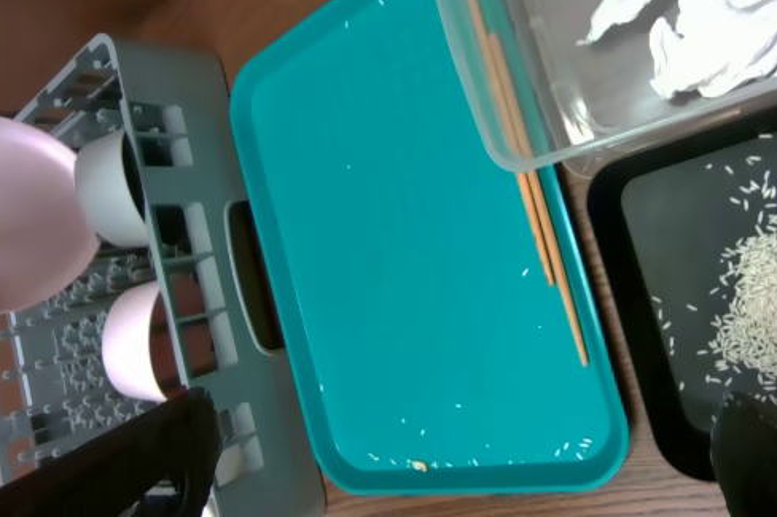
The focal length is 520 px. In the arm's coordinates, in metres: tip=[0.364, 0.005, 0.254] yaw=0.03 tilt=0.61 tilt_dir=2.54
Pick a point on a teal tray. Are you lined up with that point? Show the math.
Teal tray: at (445, 382)
Going straight down, the gripper lands at: (673, 255)
Error right in the picture ≈ -0.169 m
Error up in the picture ≈ -0.115 m
Picture right, in the arm's axes = (cos(yaw), sin(yaw)) = (cos(0.03), sin(0.03)) = (1.000, 0.030)
Picture up, in the arm's axes = (-sin(yaw), cos(yaw)) = (-0.030, 1.000)
Move = error right · picture right + error up · picture up = -0.169 · (1.000, 0.030) + (-0.115) · (-0.030, 1.000) = (-0.166, -0.120) m
Goal = tip + move = (0.364, 0.005) + (-0.166, -0.120) = (0.198, -0.115) m
Length of the move = √((-0.166)² + (-0.120)²) = 0.205 m
Lined up (within 0.02 m)? 0.205 ≥ 0.02, so no
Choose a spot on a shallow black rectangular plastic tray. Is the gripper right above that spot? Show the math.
Shallow black rectangular plastic tray: at (667, 221)
Going straight down, the gripper lands at: (673, 255)
Error right in the picture ≈ -0.003 m
Error up in the picture ≈ 0.021 m
Picture right, in the arm's axes = (cos(yaw), sin(yaw)) = (cos(0.03), sin(0.03)) = (1.000, 0.030)
Picture up, in the arm's axes = (-sin(yaw), cos(yaw)) = (-0.030, 1.000)
Move = error right · picture right + error up · picture up = -0.003 · (1.000, 0.030) + 0.021 · (-0.030, 1.000) = (-0.004, 0.021) m
Goal = tip + move = (0.364, 0.005) + (-0.004, 0.021) = (0.360, 0.026) m
Length of the move = √((-0.004)² + 0.021²) = 0.021 m
Lined up (within 0.02 m)? 0.021 ≥ 0.02, so no
